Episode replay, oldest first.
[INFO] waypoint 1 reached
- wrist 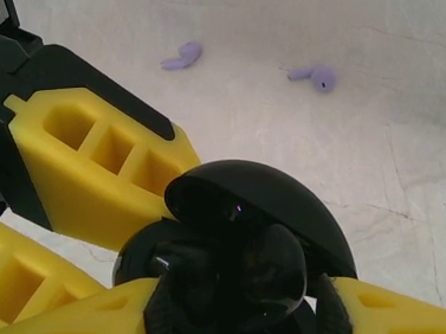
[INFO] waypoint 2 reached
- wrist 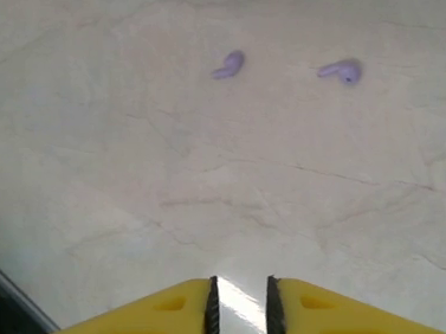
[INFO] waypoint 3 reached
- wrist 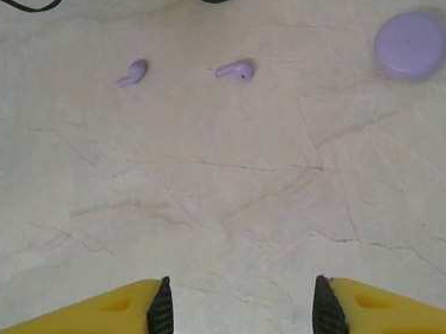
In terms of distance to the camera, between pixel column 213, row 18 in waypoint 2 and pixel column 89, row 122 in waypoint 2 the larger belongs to pixel column 89, row 122 in waypoint 2.
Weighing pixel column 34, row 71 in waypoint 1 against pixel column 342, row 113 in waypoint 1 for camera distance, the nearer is pixel column 34, row 71 in waypoint 1.
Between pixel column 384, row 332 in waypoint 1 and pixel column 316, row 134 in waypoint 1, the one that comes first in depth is pixel column 384, row 332 in waypoint 1.
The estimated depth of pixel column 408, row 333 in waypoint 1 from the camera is 7.0 cm.
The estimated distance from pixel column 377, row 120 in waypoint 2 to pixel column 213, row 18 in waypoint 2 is 17.9 cm.
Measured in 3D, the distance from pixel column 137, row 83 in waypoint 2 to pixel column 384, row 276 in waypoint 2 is 28.6 cm.
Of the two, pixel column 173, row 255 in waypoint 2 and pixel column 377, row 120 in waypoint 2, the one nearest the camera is pixel column 377, row 120 in waypoint 2.
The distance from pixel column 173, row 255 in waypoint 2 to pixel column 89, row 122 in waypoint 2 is 17.2 cm.
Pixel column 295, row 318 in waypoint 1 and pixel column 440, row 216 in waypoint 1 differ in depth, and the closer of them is pixel column 295, row 318 in waypoint 1.
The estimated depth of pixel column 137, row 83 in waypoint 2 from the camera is 46.0 cm.
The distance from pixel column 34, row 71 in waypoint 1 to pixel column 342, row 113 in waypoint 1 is 23.1 cm.
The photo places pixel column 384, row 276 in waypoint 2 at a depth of 32.9 cm.
